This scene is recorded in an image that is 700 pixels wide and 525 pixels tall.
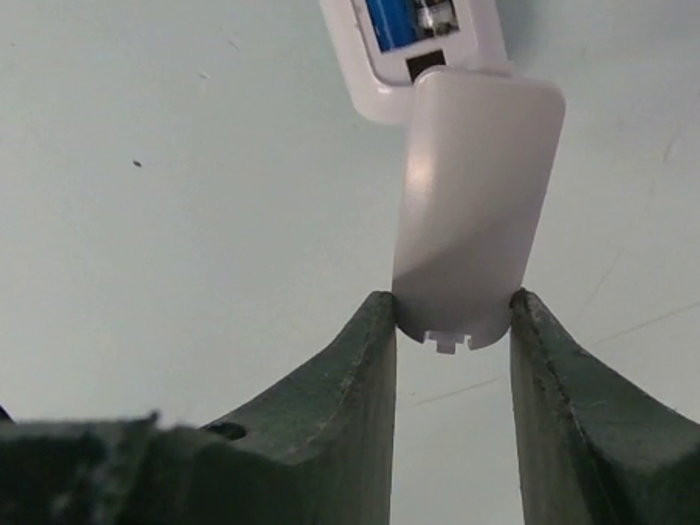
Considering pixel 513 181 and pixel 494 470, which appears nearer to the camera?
pixel 513 181

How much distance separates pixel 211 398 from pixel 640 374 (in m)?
0.162

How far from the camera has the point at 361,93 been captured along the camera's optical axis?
18.0 cm

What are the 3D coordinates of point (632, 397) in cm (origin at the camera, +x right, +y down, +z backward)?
(3.7, 1.8, -8.3)

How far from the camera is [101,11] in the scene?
186mm

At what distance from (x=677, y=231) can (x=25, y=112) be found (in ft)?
0.679

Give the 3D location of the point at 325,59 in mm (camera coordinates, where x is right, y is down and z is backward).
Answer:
(-6, -58, -191)

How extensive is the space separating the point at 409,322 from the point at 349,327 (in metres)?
0.028

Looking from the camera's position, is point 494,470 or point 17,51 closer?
point 17,51

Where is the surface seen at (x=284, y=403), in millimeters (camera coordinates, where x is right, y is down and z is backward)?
(-8, 17, -86)

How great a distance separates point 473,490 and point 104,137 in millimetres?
195

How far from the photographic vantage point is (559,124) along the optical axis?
0.114 meters

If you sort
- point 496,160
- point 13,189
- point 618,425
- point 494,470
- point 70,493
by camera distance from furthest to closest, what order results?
point 494,470, point 13,189, point 496,160, point 618,425, point 70,493

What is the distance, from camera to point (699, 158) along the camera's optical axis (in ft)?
0.669

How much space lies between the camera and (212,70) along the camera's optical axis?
19.3 centimetres

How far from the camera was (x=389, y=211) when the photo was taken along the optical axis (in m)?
0.215

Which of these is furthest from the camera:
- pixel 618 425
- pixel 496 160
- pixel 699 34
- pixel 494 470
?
pixel 494 470

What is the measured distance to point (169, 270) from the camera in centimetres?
22.6

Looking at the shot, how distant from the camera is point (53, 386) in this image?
0.249m

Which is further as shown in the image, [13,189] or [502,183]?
[13,189]

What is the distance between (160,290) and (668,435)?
0.189 meters

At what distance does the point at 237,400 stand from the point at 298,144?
0.333 ft

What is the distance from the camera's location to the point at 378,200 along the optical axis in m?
0.213
